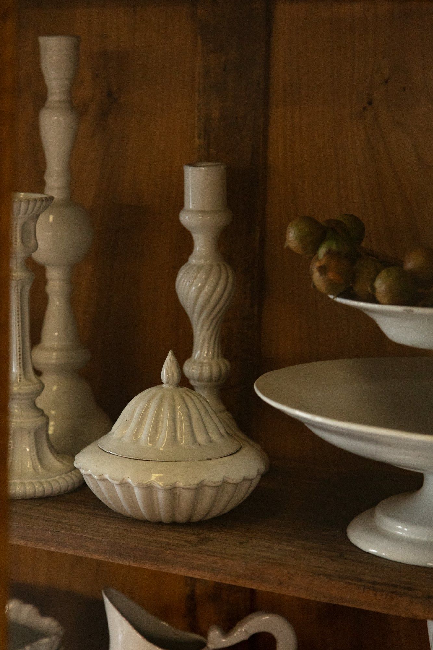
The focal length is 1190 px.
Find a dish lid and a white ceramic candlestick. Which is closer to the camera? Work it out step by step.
Dish lid: pixel (169, 423), depth ≈ 88.0 cm
White ceramic candlestick: pixel (61, 260), depth ≈ 101.3 cm
Depths: 88.0 < 101.3
Closer: dish lid
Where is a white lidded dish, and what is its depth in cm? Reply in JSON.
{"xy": [171, 457], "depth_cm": 86.6}
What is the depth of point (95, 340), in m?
1.12
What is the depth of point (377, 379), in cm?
91.8
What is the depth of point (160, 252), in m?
1.08
